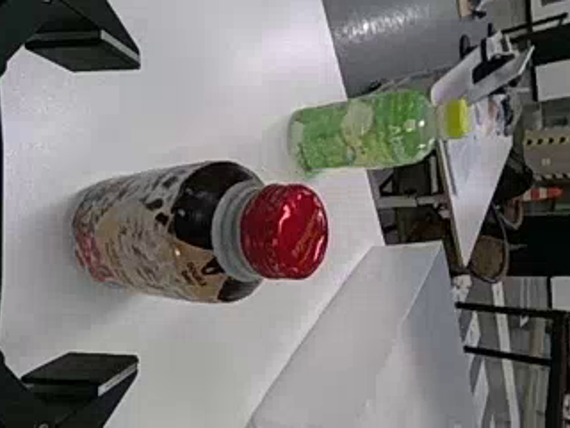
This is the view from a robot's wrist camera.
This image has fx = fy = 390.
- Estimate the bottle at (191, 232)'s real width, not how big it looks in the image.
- roughly 5.7 centimetres
